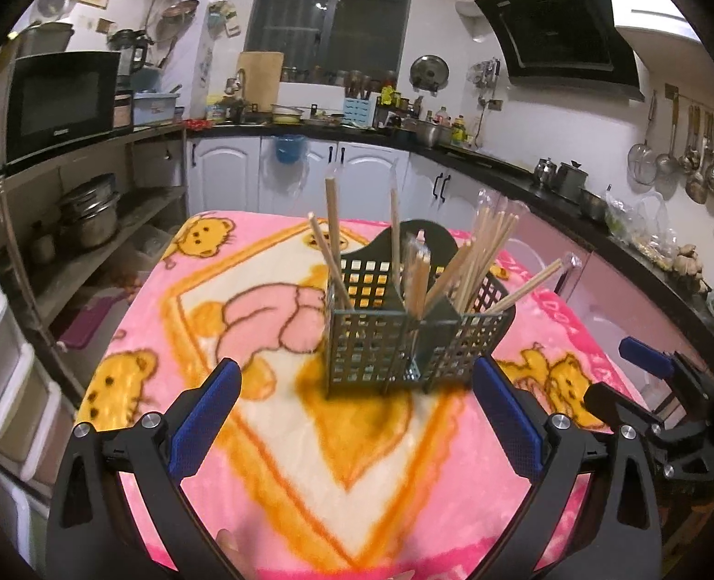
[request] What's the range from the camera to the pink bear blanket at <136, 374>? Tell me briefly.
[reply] I'd say 23.3 cm.
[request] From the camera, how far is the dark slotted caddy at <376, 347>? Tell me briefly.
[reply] It's about 24.6 cm away.
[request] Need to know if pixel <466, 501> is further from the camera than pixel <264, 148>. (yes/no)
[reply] no
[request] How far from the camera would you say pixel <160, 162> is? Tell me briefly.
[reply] Roughly 117.5 cm from the viewpoint.
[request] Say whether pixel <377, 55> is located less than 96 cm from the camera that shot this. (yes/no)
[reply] no
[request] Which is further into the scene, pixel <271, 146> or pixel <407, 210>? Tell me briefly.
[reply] Pixel <407, 210> is further away.
